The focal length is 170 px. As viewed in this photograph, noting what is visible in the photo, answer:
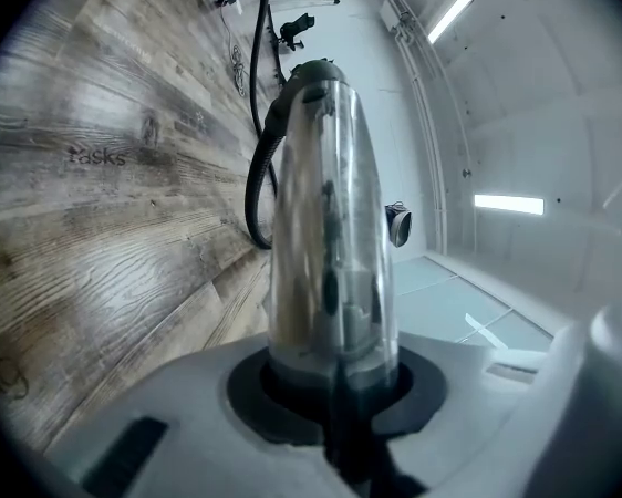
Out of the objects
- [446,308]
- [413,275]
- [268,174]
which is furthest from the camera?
[413,275]

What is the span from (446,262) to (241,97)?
376.5cm

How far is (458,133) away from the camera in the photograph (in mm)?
2214

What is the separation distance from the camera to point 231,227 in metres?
0.500

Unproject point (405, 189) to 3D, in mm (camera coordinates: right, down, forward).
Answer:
(1999, -1269, 3104)

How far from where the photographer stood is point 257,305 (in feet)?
1.841

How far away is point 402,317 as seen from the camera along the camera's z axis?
188.4 centimetres

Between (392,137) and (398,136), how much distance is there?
0.529ft

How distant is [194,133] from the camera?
33.9 centimetres

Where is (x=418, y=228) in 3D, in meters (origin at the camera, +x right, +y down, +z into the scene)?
(2.442, -0.462, 3.326)

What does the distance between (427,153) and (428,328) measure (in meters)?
3.217

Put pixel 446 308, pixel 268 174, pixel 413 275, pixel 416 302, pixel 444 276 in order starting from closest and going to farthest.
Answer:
pixel 268 174
pixel 446 308
pixel 416 302
pixel 444 276
pixel 413 275

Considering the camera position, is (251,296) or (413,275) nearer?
(251,296)

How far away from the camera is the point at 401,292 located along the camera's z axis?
236.4cm

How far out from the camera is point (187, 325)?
262 millimetres

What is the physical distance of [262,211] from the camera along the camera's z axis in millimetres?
804

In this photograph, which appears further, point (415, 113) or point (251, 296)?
point (415, 113)

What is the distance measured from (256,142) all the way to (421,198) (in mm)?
3612

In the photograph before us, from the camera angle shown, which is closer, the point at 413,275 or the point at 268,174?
the point at 268,174

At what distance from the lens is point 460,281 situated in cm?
205.2

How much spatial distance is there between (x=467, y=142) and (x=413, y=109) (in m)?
1.353

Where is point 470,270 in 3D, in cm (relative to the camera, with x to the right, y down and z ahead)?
(275.6, 39.9, 215.5)

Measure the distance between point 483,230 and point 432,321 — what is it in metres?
2.509
